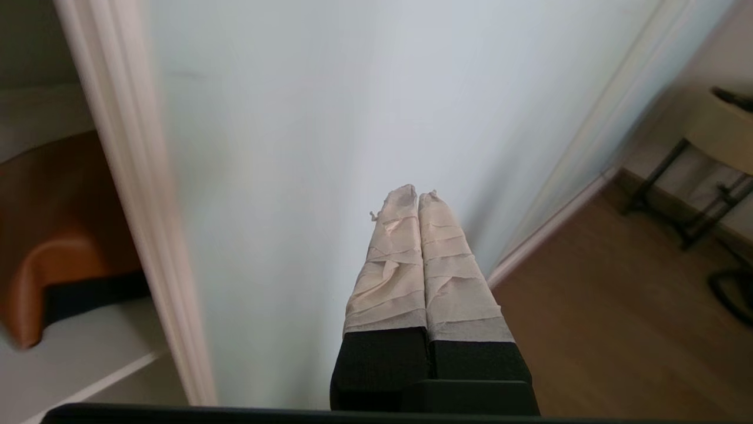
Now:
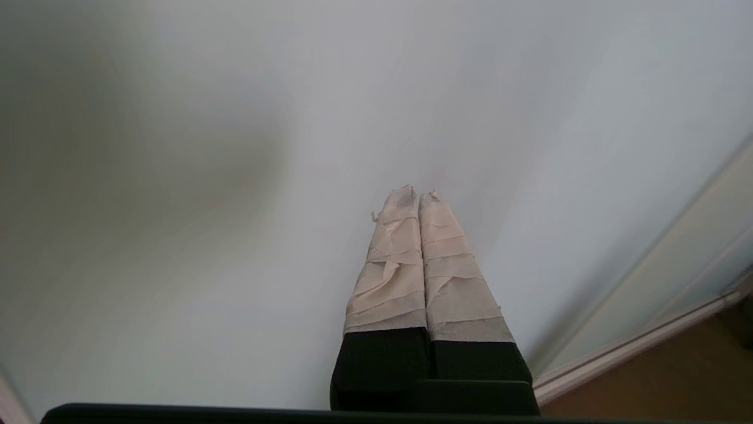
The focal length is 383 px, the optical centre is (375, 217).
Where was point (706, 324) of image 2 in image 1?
[592, 202]
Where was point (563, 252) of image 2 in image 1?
[443, 180]
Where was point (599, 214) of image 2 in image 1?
[472, 131]
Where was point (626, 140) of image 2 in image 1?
[481, 44]
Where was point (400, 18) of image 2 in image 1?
out of view
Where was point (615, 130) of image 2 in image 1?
[464, 34]
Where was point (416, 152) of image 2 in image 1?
[187, 111]
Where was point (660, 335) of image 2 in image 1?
[557, 222]
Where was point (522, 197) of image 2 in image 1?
[373, 134]
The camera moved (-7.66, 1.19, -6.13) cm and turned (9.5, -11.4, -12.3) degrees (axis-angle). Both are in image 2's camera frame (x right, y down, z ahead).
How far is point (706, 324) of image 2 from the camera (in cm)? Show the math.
Same point in image 1: (592, 202)
Lens distortion: small
Without the rotation = (592, 202) rotated by (-9.5, 11.4, 12.3) degrees = (703, 332)
Disparity in y = 332 - 324 = 8 px, too small to triangulate
Depth ≈ 164.1 cm
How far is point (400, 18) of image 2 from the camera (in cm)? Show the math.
Same point in image 1: out of view, so can't triangulate
Depth ≈ 21.5 cm
